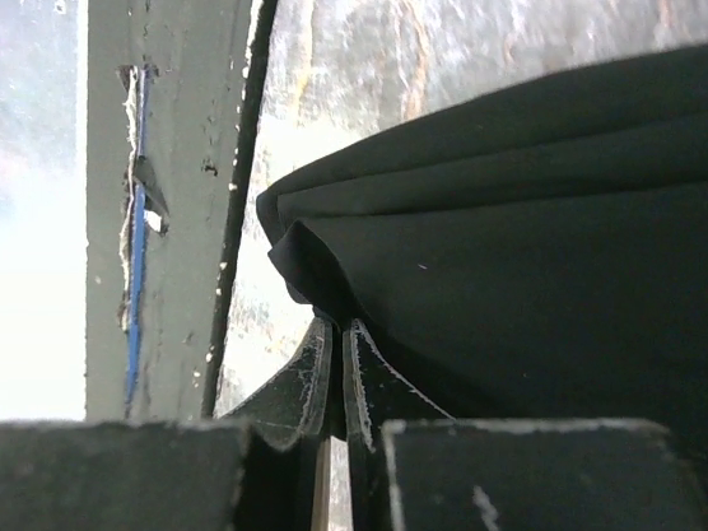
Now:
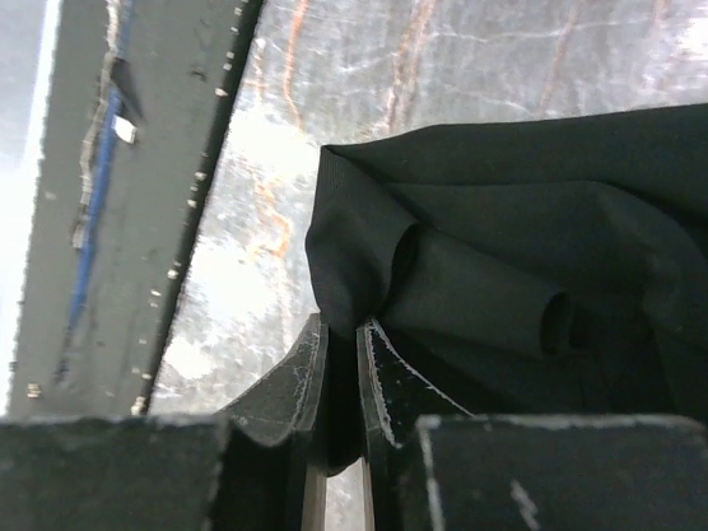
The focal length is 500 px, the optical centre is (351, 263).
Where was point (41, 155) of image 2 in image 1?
[87, 242]
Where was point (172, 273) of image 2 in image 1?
[209, 356]
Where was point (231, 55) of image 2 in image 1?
[237, 151]
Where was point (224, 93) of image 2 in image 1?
[235, 188]
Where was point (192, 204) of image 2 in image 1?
[220, 292]
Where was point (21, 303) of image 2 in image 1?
[85, 375]
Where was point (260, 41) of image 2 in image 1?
[263, 138]
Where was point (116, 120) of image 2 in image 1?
[145, 212]
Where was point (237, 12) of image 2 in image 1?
[238, 110]
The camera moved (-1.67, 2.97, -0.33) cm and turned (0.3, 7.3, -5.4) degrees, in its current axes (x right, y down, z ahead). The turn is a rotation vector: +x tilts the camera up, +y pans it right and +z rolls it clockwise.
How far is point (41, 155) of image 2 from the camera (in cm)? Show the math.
Same point in image 1: (87, 242)
Lens distortion: small
Corrected for the turn = (87, 242) rotated by (-0.3, -7.3, 5.4) degrees = (3, 213)
Parallax in y = 213 − 155 = 58 px
Pixels from centre = 213 − 263 = -50 px
Depth = (focal length × move down − pixels from centre × move ahead) / parallax = (500 × 2.97 − (-50) × (-0.33)) / 58 = (1485 − 16.5) / 58 = 1468.5 / 58 = 25.3 cm
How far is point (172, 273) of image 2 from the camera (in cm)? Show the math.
Same point in image 1: (209, 356)
Lens distortion: small
Corrected for the turn = (209, 356) rotated by (-0.3, -7.3, 5.4) degrees = (128, 346)
Parallax in y = 346 − 273 = 73 px
Pixels from centre = 346 − 263 = 83 px
Depth = (focal length × move down − pixels from centre × move ahead) / parallax = (500 × 2.97 − 83 × (-0.33)) / 73 = (1485 − (-27.39)) / 73 = 1512.39 / 73 = 20.7 cm
